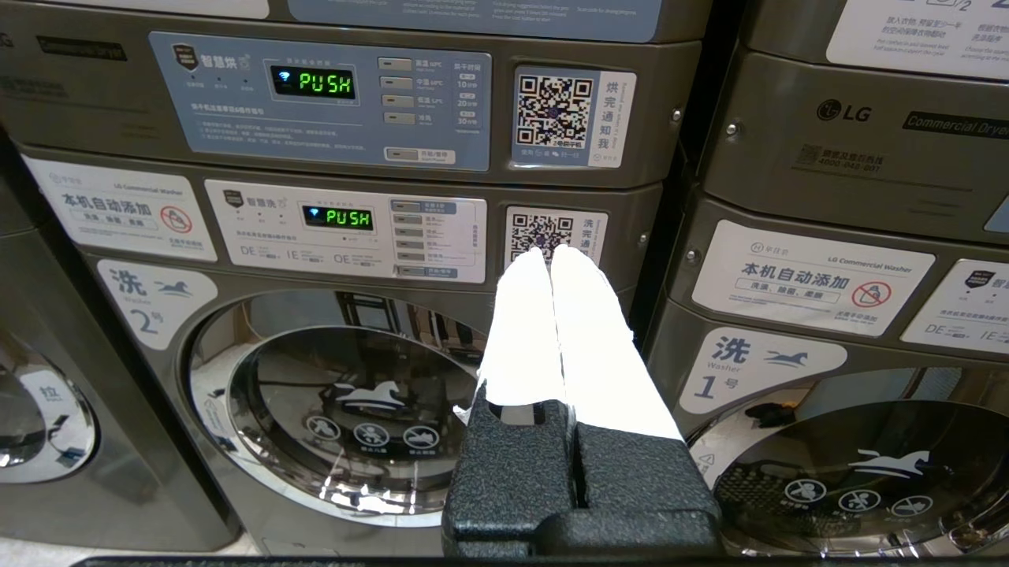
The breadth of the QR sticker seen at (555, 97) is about 2.5 inches.
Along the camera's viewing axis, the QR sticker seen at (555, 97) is 17.1 inches out.
